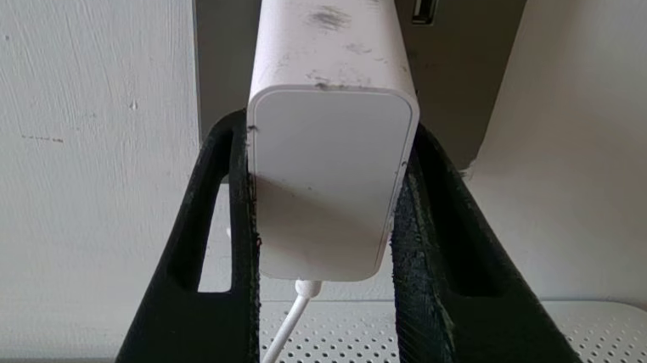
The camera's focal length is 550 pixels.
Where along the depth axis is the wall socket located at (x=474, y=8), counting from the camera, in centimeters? 14.9 cm from the camera.
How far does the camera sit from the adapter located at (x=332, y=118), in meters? It's about 0.102 m away.
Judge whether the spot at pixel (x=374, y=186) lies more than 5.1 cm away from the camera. Yes
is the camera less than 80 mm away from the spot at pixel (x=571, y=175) No
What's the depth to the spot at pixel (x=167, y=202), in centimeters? Roughly 19.2 cm.
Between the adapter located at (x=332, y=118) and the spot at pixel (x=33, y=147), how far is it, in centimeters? Just about 12.0 cm.
